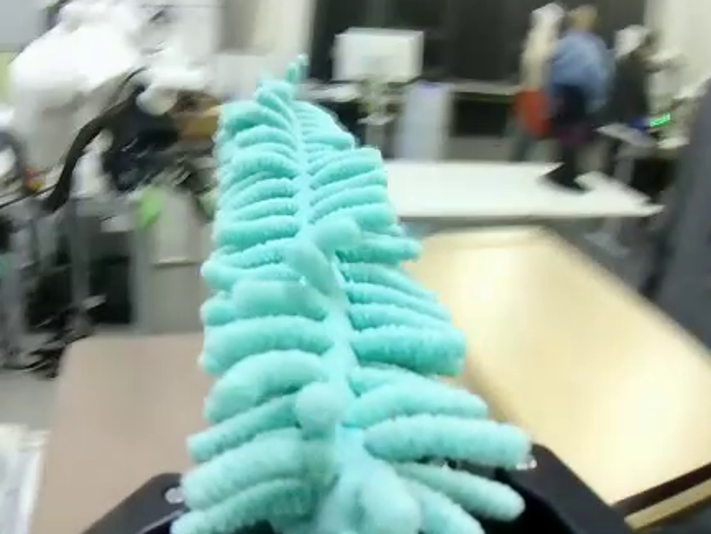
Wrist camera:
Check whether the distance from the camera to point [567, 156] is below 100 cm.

no

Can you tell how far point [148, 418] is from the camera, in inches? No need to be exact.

That's 32 in.

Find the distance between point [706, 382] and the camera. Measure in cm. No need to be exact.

It's roughly 37 cm from the lens.

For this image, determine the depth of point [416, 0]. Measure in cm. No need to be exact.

Somewhere near 621 cm.

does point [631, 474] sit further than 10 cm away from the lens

yes

